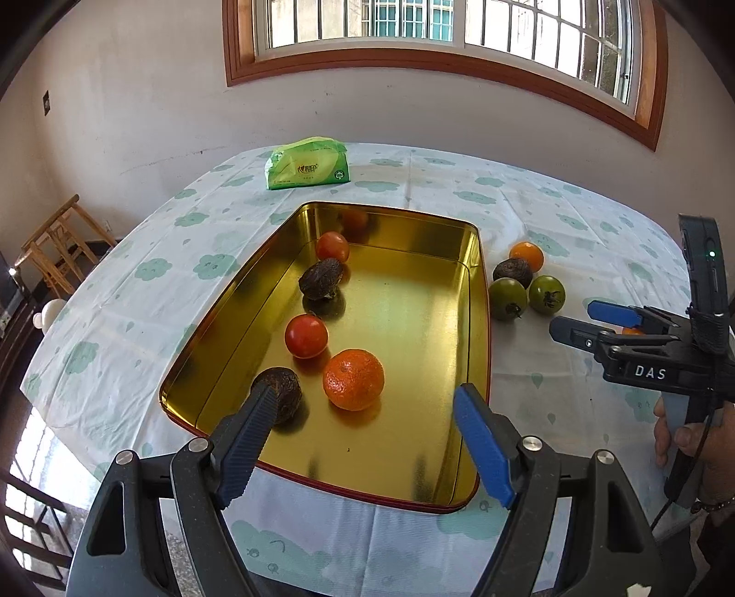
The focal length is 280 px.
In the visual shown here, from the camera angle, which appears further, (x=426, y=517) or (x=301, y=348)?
(x=301, y=348)

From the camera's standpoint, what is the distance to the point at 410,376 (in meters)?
0.194

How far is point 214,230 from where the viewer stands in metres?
0.335

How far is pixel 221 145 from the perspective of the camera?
2.782 feet

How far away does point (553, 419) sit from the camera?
164mm

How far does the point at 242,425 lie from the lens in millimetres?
76

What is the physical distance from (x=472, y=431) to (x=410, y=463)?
85 mm

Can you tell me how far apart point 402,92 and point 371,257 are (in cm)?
70.5

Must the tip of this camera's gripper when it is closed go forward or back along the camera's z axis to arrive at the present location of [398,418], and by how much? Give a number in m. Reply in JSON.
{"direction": "forward", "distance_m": 0.042}

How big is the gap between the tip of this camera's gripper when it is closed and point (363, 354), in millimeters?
42

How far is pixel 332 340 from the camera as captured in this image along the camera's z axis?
0.215 m

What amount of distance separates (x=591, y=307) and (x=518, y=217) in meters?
0.205

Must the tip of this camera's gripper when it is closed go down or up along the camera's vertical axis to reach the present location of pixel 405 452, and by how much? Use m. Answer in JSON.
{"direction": "down", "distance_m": 0.051}

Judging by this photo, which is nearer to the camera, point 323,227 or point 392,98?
point 323,227

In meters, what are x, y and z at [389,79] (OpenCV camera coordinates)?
(0.069, -0.685, 0.624)

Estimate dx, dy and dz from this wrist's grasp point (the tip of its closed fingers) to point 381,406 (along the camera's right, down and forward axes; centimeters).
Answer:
(1.1, 2.7, 4.9)

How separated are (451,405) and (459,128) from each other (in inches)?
32.85

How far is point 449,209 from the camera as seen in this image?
14.42 inches

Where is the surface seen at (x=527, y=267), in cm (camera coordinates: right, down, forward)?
(15.4, -4.2, 23.8)

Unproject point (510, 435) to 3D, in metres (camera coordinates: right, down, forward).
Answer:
(0.044, 0.038, 0.073)

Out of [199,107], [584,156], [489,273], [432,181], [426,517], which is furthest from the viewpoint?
[199,107]

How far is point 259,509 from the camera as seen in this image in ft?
0.424

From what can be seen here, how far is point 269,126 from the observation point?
78.3cm

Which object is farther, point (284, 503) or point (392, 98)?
point (392, 98)

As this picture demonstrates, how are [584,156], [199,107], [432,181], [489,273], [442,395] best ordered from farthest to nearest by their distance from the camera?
[199,107]
[584,156]
[432,181]
[489,273]
[442,395]

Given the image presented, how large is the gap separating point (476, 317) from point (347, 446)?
128 millimetres

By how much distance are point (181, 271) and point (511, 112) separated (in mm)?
915
